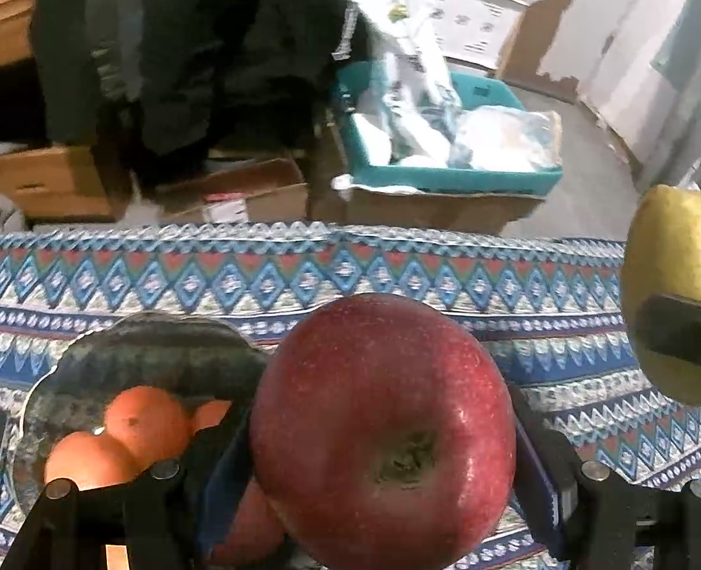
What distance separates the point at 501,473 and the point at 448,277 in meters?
0.32

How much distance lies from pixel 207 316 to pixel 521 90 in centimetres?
177.9

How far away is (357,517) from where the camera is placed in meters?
0.07

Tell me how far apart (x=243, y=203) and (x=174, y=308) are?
0.39m

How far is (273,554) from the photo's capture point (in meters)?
0.21

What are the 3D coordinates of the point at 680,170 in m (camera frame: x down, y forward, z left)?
(-0.452, 1.107, -1.278)

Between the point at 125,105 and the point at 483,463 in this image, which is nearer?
the point at 483,463

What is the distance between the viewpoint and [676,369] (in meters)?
0.10

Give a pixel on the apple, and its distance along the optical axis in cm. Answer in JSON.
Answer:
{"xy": [380, 439], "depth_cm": 6.9}

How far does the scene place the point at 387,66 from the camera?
0.48 meters

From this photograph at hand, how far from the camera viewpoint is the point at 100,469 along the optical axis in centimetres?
17.7

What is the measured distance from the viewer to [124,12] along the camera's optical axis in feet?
1.12

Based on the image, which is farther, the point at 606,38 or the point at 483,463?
the point at 606,38

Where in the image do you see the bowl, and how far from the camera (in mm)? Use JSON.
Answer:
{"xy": [76, 367], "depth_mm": 271}

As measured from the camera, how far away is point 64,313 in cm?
29.9

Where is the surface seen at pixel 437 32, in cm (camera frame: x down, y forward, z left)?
(-47.4, 62.6, -15.6)

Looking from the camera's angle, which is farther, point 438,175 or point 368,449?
point 438,175

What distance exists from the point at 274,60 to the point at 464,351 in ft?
1.87

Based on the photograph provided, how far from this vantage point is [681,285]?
0.09 meters
